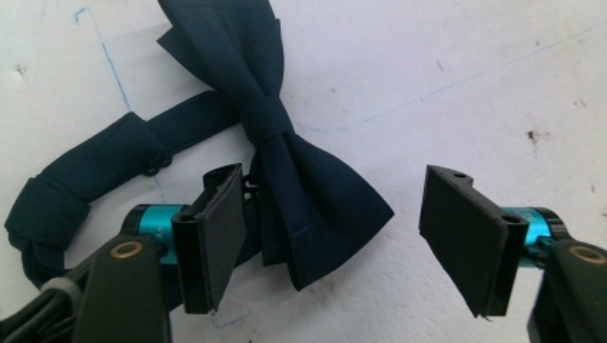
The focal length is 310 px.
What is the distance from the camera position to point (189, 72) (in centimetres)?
13.6

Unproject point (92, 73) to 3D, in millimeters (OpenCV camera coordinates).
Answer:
(-89, -41, 129)

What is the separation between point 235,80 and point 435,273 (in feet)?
0.362

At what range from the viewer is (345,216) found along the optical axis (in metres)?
0.096

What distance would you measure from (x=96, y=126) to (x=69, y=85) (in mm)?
22

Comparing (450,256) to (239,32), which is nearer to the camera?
(450,256)

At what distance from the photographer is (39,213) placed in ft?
0.352

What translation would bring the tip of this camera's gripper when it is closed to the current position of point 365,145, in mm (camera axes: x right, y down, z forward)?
(18, -19, 26)

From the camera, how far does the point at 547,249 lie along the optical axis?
66 mm

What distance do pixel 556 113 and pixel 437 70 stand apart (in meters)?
0.068

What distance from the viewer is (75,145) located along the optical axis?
0.121 meters

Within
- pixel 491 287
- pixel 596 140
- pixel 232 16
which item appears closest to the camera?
pixel 491 287

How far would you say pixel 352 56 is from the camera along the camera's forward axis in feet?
0.495

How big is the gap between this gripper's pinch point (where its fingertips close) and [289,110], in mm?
45

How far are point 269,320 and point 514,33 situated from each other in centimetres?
19.4

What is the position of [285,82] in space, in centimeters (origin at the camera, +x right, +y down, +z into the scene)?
(-0.8, -4.1, 14.2)

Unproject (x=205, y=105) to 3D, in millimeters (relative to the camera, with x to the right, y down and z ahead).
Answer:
(-41, -28, 128)

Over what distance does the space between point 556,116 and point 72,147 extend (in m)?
0.227

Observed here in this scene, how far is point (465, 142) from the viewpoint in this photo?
0.148 m

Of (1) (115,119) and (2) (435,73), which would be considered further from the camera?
(2) (435,73)

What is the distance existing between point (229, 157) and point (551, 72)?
17.7 cm

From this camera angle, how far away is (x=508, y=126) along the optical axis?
155 millimetres

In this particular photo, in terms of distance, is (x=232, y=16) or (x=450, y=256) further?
(x=232, y=16)

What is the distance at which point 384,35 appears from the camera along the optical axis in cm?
15.7

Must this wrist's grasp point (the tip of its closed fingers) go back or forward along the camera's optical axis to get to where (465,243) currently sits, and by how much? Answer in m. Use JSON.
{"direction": "back", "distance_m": 0.036}

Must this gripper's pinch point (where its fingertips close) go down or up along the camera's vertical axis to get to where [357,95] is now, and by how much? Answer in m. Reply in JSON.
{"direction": "up", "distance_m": 0.043}

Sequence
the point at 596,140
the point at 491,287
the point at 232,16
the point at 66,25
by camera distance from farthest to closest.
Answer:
1. the point at 596,140
2. the point at 66,25
3. the point at 232,16
4. the point at 491,287
